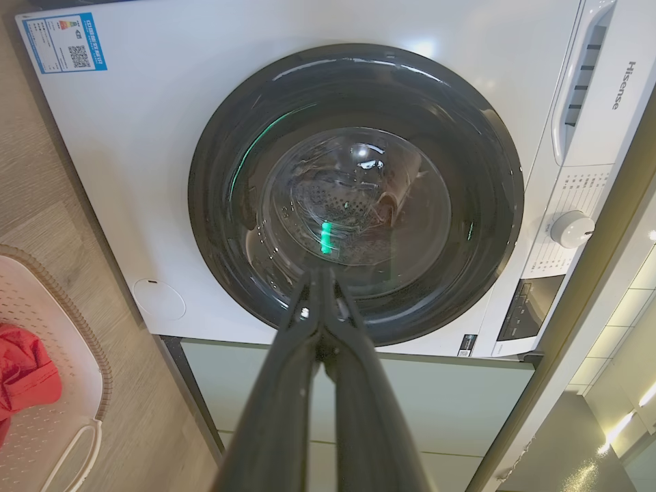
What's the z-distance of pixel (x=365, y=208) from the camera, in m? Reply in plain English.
In camera coordinates, pixel (x=365, y=208) has a depth of 0.516 metres.
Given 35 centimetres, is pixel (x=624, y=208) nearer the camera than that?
no
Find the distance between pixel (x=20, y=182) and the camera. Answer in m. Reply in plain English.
Pixel (x=20, y=182) sits 0.469 metres from the camera.
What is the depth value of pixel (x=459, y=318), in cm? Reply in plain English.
Pixel (x=459, y=318) has a depth from the camera of 59.3 centimetres.
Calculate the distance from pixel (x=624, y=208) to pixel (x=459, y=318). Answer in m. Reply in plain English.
From pixel (x=624, y=208) to pixel (x=459, y=318) it is 0.294 metres.
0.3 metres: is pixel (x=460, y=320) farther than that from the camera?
yes
